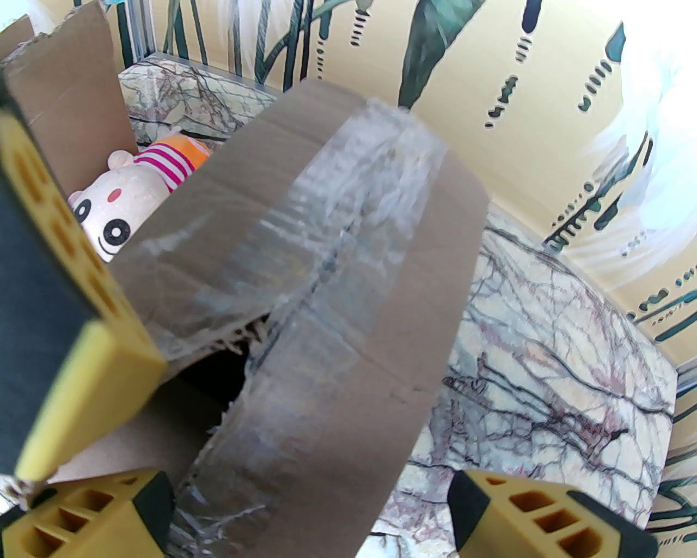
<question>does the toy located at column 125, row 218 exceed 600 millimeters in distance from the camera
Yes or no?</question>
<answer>no</answer>
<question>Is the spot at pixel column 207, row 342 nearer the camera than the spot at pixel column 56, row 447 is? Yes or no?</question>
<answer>no</answer>
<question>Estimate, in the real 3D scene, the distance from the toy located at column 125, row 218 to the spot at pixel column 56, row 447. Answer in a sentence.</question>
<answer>It comes to 246 millimeters.</answer>
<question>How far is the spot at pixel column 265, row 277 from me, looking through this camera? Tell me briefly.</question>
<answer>About 121 millimeters from the camera.</answer>
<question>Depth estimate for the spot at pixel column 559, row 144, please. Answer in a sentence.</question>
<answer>The spot at pixel column 559, row 144 sits about 320 millimeters away.</answer>
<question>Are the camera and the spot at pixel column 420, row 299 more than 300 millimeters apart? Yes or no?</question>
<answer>no</answer>
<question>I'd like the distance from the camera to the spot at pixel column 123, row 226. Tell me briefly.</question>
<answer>248 millimeters, roughly.</answer>
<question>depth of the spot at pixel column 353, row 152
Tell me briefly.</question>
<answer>Around 160 millimeters.</answer>
